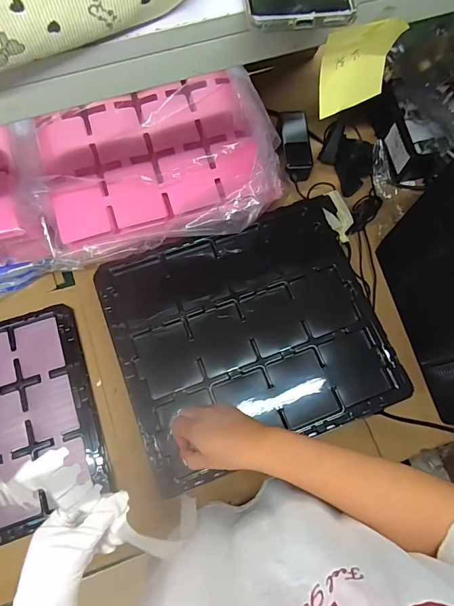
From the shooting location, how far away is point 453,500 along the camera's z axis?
1.178 feet

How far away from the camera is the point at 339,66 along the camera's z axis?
0.35 m

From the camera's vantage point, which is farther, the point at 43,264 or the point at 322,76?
the point at 43,264

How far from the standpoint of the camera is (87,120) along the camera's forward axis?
1.905 ft

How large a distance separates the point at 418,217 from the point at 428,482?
0.38 metres

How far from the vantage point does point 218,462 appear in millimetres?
452

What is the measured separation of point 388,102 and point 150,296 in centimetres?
56.0

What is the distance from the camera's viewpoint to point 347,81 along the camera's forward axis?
0.37 m

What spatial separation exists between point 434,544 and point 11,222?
59.4 centimetres

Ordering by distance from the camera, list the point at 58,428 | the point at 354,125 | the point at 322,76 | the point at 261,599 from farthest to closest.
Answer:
the point at 354,125 > the point at 58,428 > the point at 322,76 > the point at 261,599

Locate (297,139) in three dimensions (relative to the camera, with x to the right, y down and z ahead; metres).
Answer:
(0.133, -0.311, 0.735)

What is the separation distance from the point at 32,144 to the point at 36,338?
1.016ft

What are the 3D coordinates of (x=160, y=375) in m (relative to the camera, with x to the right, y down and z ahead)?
(-0.094, 0.103, 0.543)

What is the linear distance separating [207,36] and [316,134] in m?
0.56

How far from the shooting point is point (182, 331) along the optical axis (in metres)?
0.56

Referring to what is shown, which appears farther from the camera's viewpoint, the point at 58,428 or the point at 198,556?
the point at 58,428

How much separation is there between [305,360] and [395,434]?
21.5 cm

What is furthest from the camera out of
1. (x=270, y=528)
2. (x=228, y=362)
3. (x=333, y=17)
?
(x=228, y=362)

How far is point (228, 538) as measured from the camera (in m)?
0.41

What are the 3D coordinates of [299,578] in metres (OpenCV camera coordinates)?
(0.057, 0.217, 0.304)

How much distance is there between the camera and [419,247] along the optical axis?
589mm

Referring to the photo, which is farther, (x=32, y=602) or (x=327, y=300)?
(x=327, y=300)

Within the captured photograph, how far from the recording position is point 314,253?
60.4 cm
